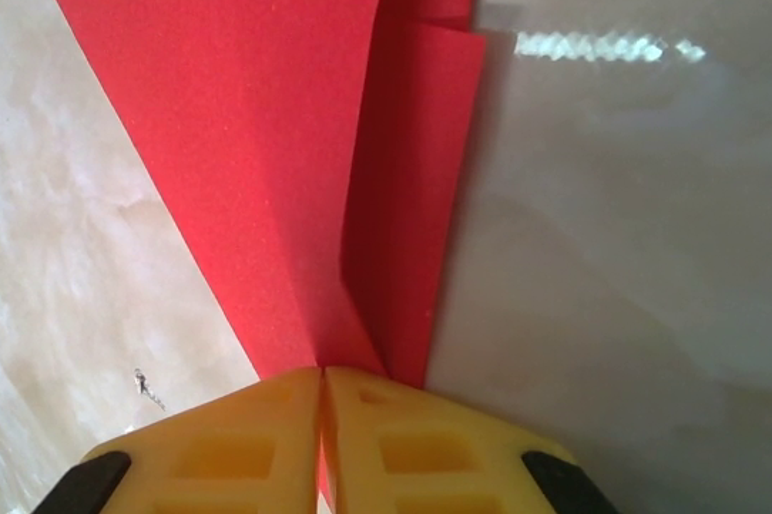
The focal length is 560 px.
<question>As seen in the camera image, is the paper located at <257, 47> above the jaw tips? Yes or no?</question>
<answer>yes</answer>
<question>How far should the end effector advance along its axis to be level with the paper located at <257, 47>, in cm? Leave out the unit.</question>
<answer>1.5</answer>
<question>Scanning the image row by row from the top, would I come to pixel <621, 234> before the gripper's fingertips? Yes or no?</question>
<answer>yes</answer>
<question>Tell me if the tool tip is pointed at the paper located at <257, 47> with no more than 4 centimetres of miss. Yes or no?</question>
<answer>no</answer>
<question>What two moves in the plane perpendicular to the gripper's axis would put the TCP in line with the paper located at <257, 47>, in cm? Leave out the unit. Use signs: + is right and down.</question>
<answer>(-1.1, -5.4)</answer>
